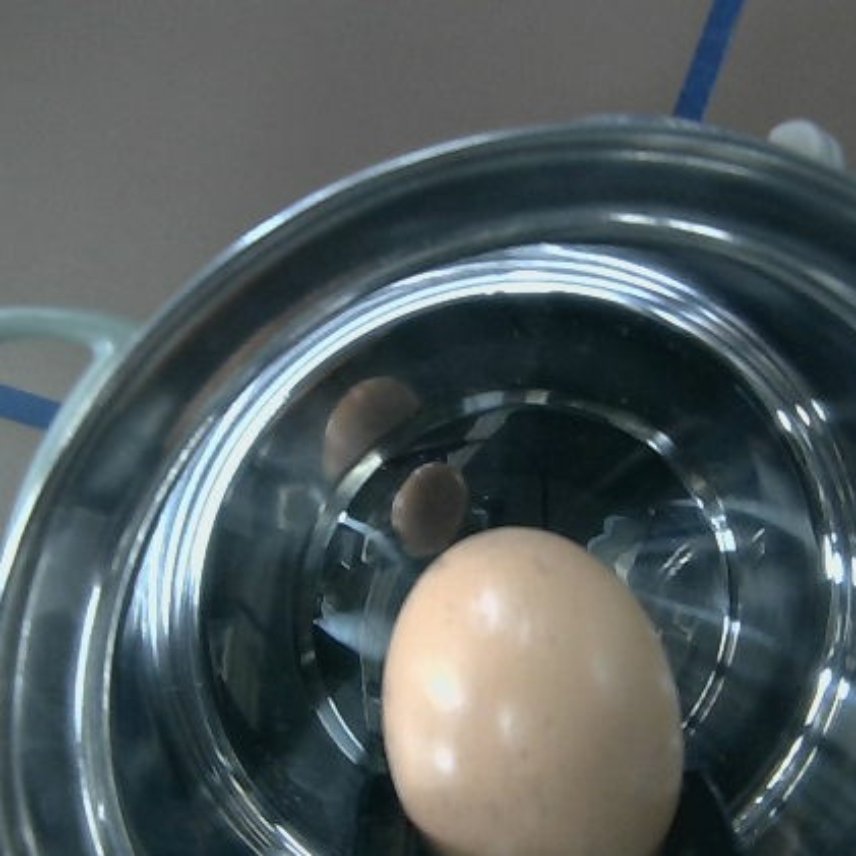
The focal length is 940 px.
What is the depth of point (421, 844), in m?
0.139
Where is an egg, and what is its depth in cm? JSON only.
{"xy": [529, 692], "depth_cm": 12.7}
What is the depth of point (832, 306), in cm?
17.1
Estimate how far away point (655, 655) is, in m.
0.140
